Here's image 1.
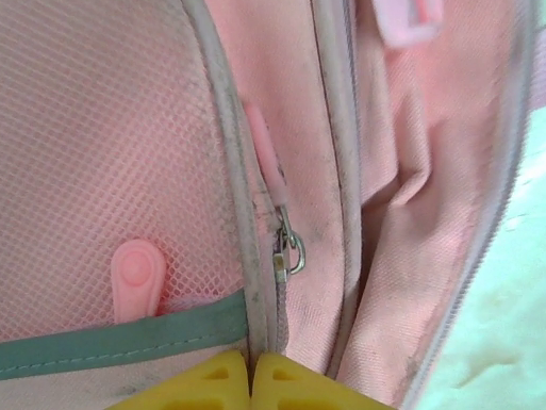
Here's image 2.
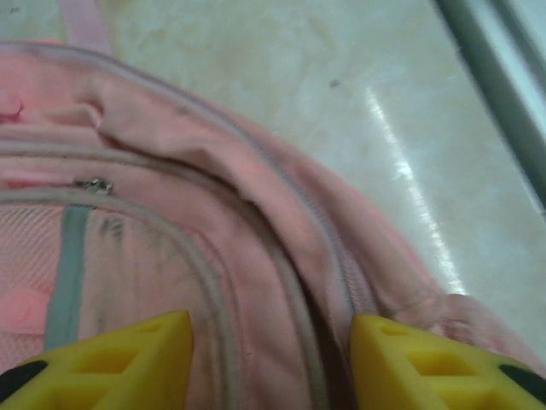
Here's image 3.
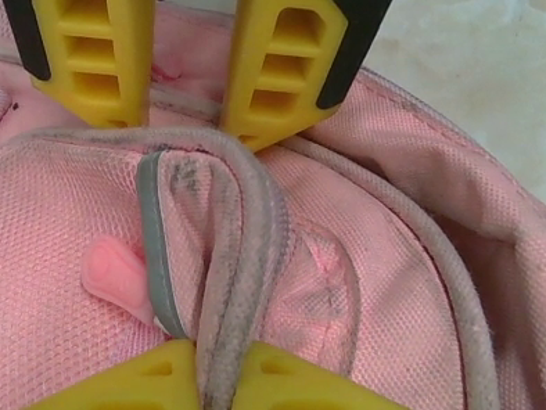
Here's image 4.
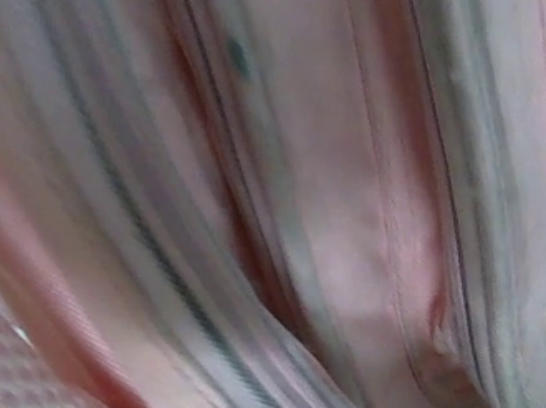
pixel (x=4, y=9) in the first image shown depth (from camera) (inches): 3.8
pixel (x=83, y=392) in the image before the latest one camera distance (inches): 2.9
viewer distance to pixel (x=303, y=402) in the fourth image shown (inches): 4.4
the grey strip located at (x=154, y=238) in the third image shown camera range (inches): 4.1
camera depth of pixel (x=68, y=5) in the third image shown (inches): 4.2
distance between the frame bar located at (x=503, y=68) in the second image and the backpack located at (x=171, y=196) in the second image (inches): 6.5
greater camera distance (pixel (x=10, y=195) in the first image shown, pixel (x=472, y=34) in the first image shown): pixel (x=472, y=34) in the first image shown
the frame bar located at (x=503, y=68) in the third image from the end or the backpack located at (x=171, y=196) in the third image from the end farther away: frame bar
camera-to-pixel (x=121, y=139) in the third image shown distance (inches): 4.8
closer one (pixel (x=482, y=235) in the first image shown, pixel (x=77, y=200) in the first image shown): pixel (x=77, y=200) in the first image shown
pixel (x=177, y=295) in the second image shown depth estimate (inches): 4.7
